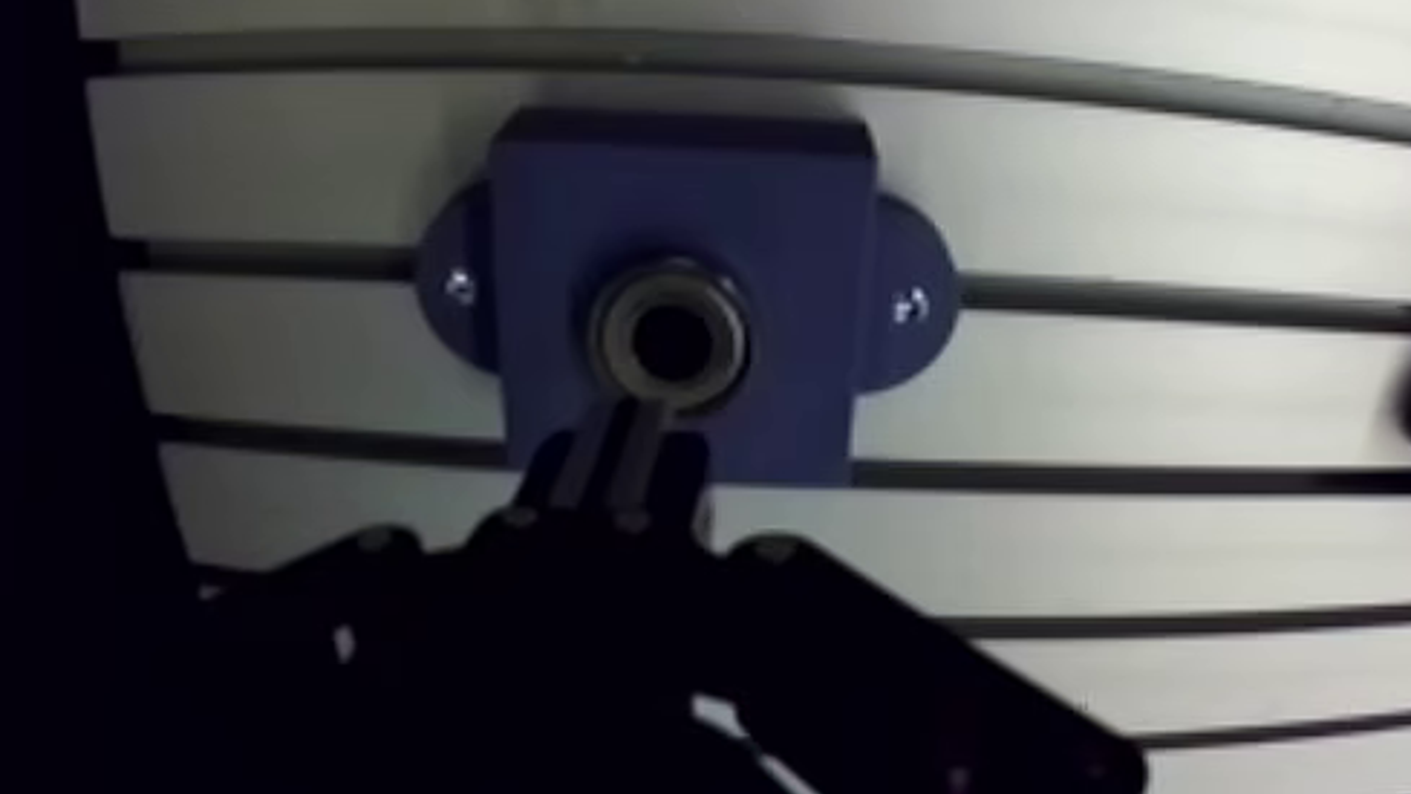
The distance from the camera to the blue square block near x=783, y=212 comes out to 214 mm.
